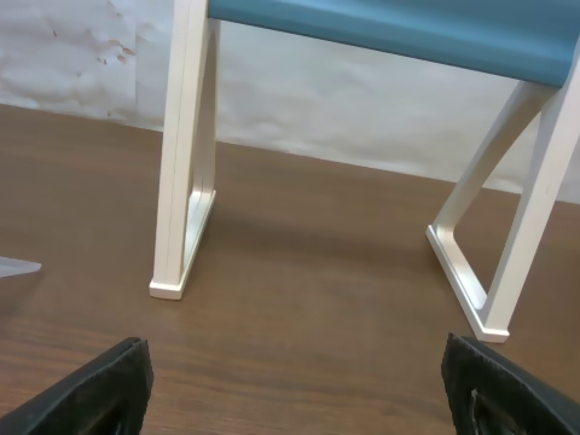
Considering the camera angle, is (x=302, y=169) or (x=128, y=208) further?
(x=302, y=169)

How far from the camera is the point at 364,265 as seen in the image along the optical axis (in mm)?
417

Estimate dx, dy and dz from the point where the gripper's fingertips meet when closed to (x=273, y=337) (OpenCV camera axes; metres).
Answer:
(-0.015, 0.064, 0.215)

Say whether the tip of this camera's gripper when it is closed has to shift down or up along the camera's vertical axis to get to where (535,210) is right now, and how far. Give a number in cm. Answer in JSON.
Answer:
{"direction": "up", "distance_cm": 3.6}

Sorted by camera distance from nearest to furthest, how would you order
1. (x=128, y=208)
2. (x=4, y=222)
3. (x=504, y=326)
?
(x=504, y=326) → (x=4, y=222) → (x=128, y=208)

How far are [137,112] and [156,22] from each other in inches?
5.23

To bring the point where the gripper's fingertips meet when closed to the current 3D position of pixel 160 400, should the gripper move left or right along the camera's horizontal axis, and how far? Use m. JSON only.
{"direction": "left", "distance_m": 0.086}

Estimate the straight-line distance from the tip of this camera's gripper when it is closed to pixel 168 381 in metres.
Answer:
0.204

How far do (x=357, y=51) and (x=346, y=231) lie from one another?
0.271 meters

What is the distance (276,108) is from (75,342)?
42.9cm

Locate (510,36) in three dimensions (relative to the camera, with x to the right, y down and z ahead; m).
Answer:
(0.157, -0.128, 0.277)

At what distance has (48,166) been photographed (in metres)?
0.474

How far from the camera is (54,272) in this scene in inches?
13.11

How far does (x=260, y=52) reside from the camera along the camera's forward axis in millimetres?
564

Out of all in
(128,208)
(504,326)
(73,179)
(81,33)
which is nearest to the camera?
(504,326)

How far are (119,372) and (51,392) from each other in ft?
0.062

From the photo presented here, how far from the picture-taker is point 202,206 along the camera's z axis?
429 mm

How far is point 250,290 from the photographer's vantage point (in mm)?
355

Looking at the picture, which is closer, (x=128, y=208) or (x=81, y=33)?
(x=128, y=208)

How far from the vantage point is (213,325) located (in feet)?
1.031

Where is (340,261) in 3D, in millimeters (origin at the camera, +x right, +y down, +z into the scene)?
(53, 46, 416)

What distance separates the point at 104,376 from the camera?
0.083 meters

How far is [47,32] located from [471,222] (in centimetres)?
64.3

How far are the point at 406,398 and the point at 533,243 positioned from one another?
162 millimetres

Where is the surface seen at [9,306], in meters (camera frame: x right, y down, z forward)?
(-0.208, 0.066, 0.296)

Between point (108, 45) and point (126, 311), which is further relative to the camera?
point (108, 45)

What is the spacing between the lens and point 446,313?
374 millimetres
